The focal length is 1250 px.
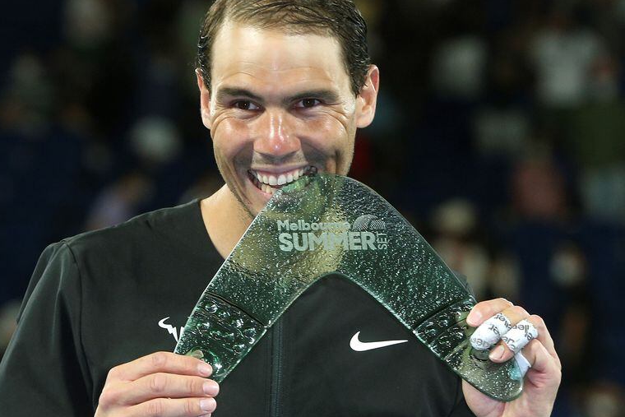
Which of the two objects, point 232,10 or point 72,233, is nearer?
point 232,10

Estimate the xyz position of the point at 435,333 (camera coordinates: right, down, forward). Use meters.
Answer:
(0.23, 0.23, 2.29)

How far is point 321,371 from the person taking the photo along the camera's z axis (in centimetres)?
241

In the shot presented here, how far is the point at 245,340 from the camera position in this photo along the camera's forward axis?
2205 millimetres

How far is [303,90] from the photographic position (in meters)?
2.29

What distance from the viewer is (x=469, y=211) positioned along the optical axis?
8.66 metres

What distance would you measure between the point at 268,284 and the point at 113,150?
8943 millimetres

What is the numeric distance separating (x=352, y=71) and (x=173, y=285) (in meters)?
0.55

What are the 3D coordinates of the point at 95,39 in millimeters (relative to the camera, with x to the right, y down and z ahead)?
(-1864, -1457, 10746)

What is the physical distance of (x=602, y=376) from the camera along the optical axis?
8720 mm

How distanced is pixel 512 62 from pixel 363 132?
1587 millimetres

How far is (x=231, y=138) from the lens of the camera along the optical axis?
2331 mm

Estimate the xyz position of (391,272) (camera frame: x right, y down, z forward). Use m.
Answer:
(0.15, 0.12, 2.35)

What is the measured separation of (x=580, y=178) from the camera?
10.2 m

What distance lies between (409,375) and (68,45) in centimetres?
917

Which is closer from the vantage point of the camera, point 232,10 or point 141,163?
point 232,10

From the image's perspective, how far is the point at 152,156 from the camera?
1029 cm

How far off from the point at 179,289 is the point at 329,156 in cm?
39

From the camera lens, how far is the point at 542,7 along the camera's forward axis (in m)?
11.0

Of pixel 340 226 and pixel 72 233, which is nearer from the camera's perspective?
pixel 340 226

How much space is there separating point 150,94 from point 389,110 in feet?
6.49
